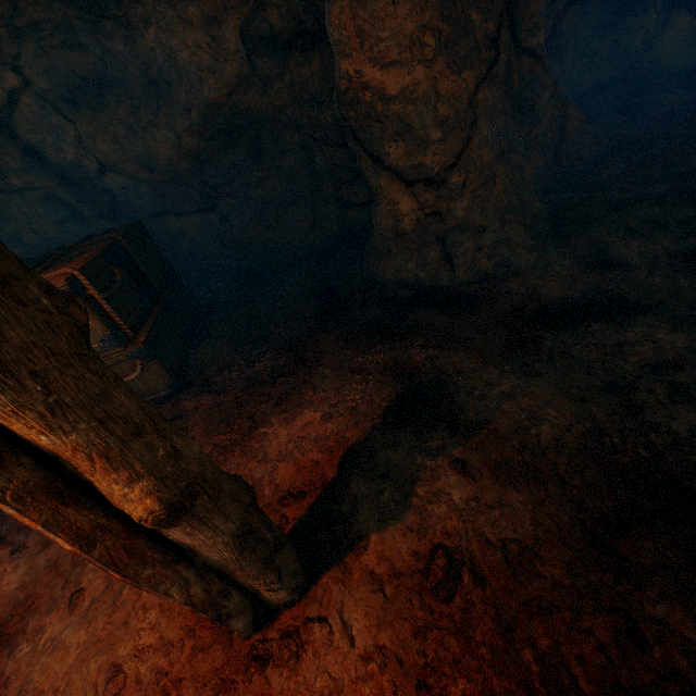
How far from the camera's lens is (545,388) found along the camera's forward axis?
2.80m

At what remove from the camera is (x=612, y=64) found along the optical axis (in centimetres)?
866

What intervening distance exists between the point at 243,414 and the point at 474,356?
242cm

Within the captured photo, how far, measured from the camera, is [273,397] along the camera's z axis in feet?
12.3

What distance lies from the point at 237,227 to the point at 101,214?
2946 mm

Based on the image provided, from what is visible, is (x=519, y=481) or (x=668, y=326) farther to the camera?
(x=668, y=326)

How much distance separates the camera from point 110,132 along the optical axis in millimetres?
5695

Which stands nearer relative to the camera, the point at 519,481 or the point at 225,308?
the point at 519,481

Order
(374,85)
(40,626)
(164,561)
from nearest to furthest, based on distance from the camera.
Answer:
1. (164,561)
2. (40,626)
3. (374,85)

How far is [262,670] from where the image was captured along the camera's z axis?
6.36 feet

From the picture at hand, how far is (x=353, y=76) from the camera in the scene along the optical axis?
3.51 meters

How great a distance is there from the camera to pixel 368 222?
5.83m

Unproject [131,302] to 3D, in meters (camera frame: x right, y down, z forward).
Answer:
(-2.65, -0.55, 4.26)

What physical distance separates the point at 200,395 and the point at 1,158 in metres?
5.69

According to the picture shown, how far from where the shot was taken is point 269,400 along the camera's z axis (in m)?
3.74

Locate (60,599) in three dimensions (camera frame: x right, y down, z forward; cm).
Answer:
(-221, 194, 268)

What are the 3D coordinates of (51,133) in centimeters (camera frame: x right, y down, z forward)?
(-502, -364, 590)

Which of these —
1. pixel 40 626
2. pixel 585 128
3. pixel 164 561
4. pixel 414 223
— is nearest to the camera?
pixel 164 561

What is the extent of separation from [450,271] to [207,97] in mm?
4415

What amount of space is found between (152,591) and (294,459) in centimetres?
152

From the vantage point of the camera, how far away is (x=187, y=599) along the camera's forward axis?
1.70 metres

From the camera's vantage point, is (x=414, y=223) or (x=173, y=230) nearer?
(x=414, y=223)

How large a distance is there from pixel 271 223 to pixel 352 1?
144 inches
